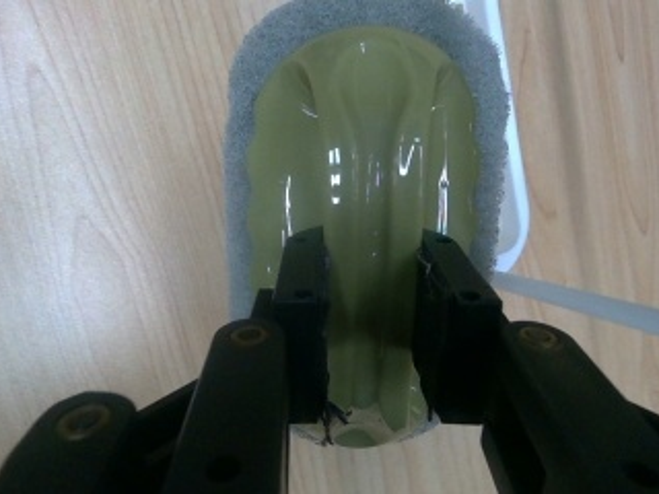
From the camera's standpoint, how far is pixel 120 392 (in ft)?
0.628

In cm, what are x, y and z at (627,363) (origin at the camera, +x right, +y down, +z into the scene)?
(17.9, 7.0, 27.1)

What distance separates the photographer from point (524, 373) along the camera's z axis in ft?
0.208

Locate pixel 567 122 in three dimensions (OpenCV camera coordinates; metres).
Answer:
(0.127, -0.067, 0.240)

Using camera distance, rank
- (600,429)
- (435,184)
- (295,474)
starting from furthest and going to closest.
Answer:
(295,474) > (435,184) > (600,429)

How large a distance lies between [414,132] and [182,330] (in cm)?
14.5

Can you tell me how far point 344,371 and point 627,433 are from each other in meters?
0.055

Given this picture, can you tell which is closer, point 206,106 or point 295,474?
point 206,106

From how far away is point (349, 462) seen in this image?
0.743 ft

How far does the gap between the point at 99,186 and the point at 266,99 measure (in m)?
0.114

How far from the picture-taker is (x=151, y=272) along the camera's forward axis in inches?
7.47

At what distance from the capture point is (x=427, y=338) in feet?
0.285

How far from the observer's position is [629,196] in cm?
25.7

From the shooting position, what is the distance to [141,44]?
0.587 feet

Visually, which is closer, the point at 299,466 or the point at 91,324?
the point at 91,324

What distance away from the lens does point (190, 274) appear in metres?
0.194

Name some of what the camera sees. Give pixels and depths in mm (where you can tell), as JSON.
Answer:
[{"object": "scrubbing brush", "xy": [365, 173], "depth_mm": 93}, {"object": "white rack", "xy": [513, 173]}, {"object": "pale rod", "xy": [631, 318], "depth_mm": 131}]
